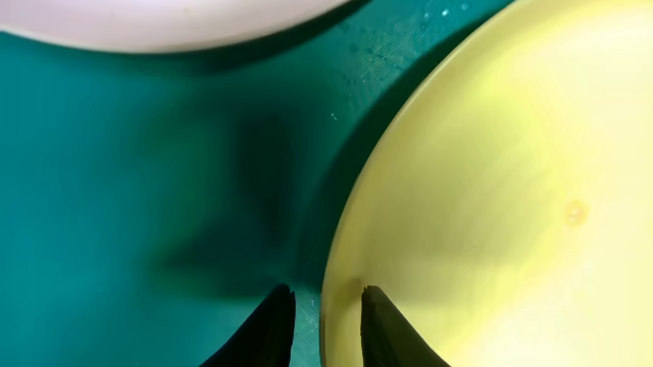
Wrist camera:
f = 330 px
What's the camera's distance to the spot at (563, 271)? It's 113 mm away.
camera to the spot at (637, 156) distance pls 106 mm, roughly.
Where along the depth axis is the spot at (139, 343), counting from the camera? Roughly 103 mm from the viewpoint.
From the viewpoint of this shot, is the spot at (593, 311) under 200 mm away? Reply YES or NO. YES
At what distance from the camera does the spot at (181, 317) appear? Depth: 102 mm.
What distance separates the spot at (18, 184) from the camera? It's 91 mm away.
